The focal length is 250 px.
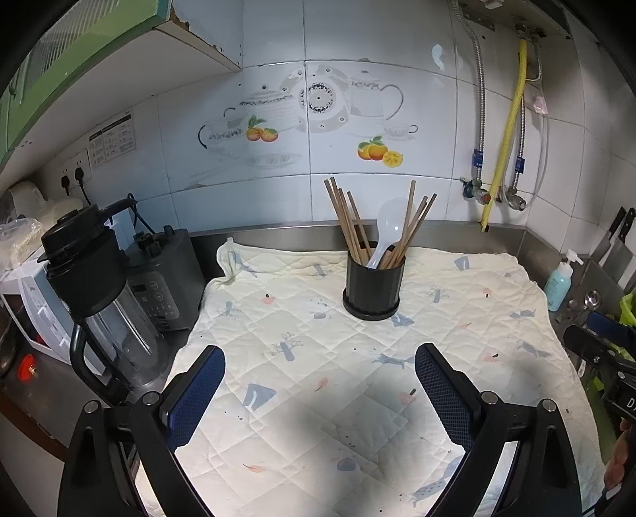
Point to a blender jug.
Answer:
(99, 294)

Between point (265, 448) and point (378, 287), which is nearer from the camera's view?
point (265, 448)

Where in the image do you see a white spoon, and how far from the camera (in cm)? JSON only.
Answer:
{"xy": [387, 230], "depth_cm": 43.9}

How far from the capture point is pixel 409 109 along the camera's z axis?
15.65 inches

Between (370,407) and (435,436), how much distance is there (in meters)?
0.104

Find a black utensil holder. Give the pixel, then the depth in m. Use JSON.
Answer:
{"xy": [373, 286], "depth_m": 0.402}

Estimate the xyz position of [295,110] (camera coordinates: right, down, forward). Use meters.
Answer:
(-0.046, -0.326, 0.400)

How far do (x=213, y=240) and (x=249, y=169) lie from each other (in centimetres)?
18.0

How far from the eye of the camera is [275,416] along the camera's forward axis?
0.293 m

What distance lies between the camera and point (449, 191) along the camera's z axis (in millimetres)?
503

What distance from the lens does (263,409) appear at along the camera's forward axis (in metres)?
0.302

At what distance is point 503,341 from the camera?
14.13 inches

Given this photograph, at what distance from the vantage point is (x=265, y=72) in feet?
1.136

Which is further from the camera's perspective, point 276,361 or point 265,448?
point 276,361

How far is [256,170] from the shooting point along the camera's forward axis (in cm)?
46.9

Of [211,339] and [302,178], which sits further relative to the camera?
[302,178]

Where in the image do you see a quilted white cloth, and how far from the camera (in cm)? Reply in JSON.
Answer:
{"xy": [301, 358], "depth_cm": 37.7}

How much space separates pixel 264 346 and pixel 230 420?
14.2 cm

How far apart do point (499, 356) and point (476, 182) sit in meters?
0.381

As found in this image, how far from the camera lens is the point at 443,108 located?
0.389 metres

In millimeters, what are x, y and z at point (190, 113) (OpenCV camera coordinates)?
(-268, -340, 378)
